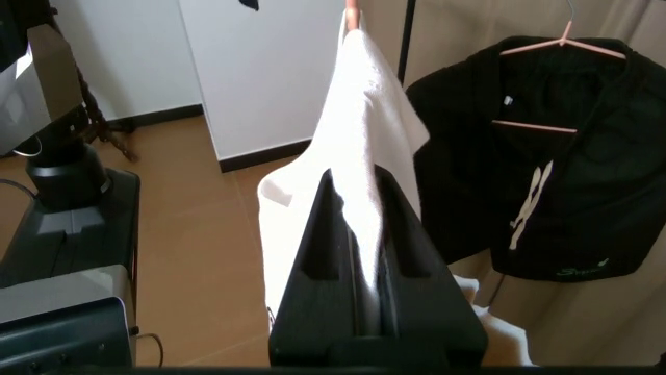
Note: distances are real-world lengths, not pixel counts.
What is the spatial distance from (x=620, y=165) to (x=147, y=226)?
5.849ft

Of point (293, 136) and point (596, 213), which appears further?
point (293, 136)

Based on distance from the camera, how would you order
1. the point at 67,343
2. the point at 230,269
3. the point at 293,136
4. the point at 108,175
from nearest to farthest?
the point at 67,343, the point at 108,175, the point at 230,269, the point at 293,136

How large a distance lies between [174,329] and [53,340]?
992mm

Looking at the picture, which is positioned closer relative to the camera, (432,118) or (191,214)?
(432,118)

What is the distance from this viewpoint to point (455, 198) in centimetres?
60.2

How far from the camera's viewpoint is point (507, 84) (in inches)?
19.99

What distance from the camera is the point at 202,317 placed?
1275 millimetres

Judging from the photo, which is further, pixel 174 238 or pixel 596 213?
pixel 174 238

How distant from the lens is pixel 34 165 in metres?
0.435

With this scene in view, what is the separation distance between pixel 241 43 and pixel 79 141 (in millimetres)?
1391

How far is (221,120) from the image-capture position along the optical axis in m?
1.874

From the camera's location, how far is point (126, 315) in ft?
1.271

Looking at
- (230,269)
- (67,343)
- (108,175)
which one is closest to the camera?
(67,343)

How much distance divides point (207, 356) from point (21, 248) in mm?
895

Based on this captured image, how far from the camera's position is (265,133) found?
2018 mm

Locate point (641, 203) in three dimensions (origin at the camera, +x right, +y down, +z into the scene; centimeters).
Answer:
(47.6, 2.5, 50.5)

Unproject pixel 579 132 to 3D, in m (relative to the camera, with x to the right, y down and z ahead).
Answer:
(0.365, -0.079, 0.485)

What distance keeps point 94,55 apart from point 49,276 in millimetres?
2041

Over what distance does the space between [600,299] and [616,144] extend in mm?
697

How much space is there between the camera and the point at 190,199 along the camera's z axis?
5.870ft

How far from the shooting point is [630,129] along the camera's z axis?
1.515 feet

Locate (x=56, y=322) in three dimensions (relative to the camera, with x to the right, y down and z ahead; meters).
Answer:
(-0.301, 0.149, 0.364)
